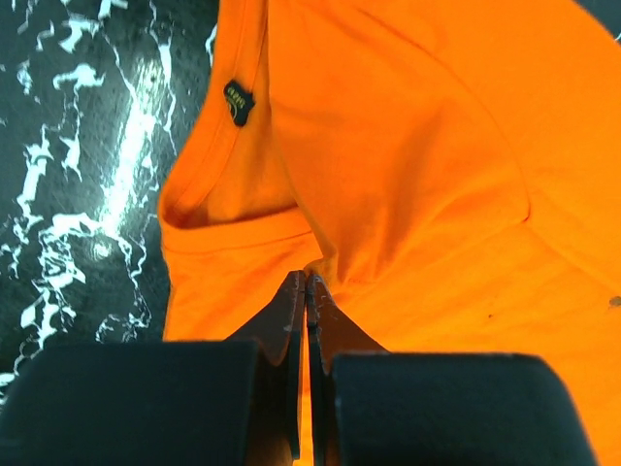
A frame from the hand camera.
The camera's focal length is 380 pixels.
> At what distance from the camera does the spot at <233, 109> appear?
18.5 centimetres
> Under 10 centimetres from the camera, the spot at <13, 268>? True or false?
false
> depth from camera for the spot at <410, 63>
19.3 centimetres
